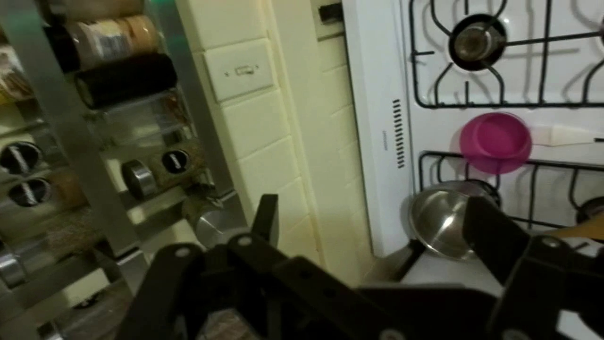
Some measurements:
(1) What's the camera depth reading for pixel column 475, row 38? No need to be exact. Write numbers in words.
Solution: sixty-one centimetres
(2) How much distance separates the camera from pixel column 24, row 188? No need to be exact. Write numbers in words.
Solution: thirty-two centimetres
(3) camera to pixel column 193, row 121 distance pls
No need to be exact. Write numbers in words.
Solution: thirty-eight centimetres
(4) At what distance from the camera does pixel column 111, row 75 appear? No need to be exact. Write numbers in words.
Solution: thirty-five centimetres
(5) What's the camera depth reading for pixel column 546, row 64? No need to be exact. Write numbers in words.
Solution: fifty-seven centimetres
